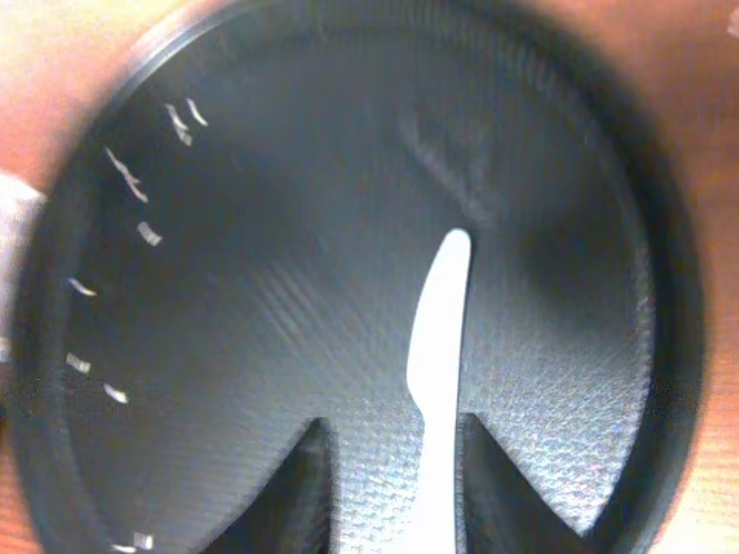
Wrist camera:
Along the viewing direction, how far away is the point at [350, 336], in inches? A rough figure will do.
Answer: 9 in
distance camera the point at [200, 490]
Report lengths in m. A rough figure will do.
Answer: 0.25 m
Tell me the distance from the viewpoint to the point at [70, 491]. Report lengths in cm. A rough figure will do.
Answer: 28 cm
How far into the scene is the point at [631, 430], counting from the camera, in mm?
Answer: 184 mm
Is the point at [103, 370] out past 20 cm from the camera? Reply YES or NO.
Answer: YES
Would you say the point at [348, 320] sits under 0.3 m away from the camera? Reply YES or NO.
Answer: YES
